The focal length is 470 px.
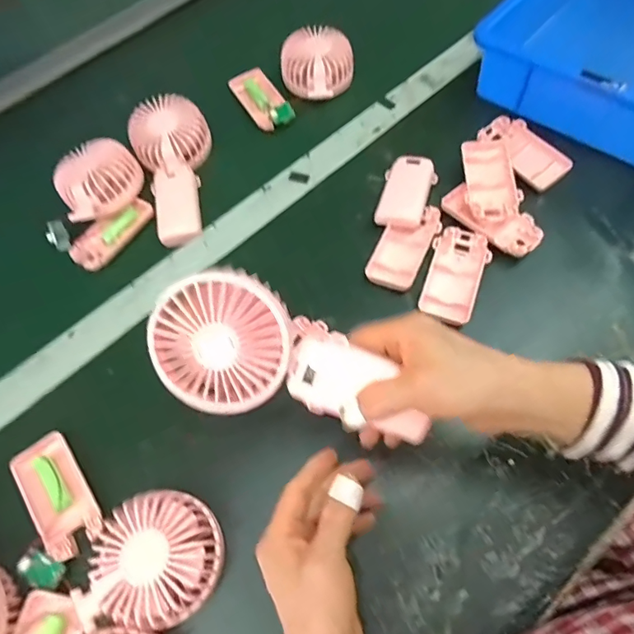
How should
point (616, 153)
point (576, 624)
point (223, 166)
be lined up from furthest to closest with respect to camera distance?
point (223, 166) > point (616, 153) > point (576, 624)

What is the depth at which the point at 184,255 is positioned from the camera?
484 millimetres

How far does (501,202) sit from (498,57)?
15.9 cm

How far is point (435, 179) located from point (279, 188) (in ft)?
0.539

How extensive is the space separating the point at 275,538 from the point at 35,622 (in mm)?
197

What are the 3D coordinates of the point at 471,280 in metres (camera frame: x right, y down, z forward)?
(0.141, -0.034, 0.429)

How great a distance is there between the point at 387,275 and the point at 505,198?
0.141 meters

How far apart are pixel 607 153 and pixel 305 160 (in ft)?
1.035

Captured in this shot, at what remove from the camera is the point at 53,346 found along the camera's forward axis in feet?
1.468

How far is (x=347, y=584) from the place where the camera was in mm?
278

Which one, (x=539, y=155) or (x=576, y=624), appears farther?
(x=539, y=155)

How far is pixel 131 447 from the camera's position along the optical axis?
398mm

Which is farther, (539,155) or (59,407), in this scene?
(539,155)

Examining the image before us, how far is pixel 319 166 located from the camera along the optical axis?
0.518 metres

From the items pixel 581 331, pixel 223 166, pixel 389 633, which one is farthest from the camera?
pixel 223 166

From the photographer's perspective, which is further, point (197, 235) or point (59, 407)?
point (197, 235)

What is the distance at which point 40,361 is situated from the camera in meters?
0.440

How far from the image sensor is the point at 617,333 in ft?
1.331

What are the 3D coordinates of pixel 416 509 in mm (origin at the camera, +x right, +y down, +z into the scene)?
(76, 148, 360)

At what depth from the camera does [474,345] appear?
0.277 metres

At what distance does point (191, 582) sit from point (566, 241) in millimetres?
433

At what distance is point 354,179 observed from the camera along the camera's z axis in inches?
20.20

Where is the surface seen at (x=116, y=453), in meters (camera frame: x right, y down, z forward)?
(-0.169, 0.115, 0.395)
